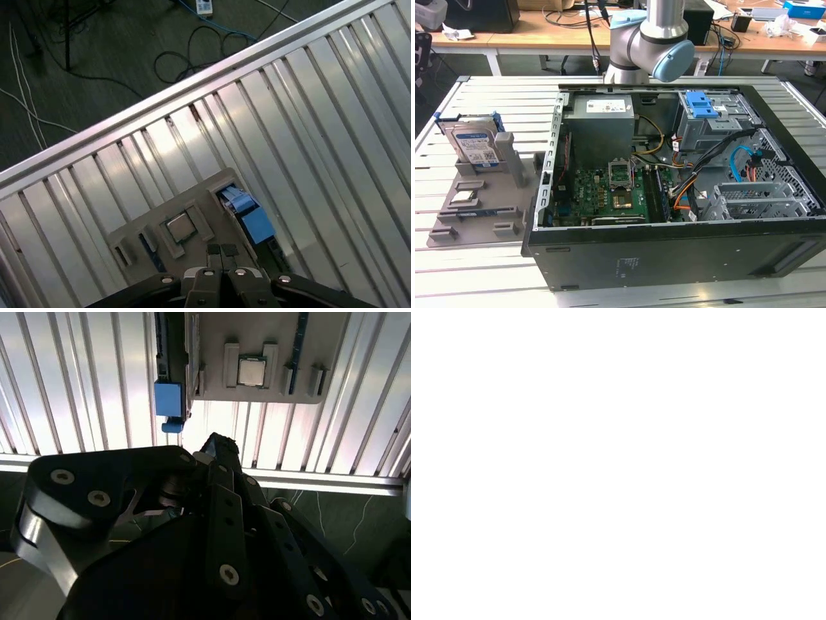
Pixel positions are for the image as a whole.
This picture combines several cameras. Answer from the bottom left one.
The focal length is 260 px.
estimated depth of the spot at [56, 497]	6.6 cm
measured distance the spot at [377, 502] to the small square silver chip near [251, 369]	154.1 cm
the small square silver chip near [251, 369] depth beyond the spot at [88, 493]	24.8 cm
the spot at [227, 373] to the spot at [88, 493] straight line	28.8 cm
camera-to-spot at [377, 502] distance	148.0 cm
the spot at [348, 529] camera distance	159.8 cm
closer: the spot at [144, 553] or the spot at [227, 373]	the spot at [144, 553]
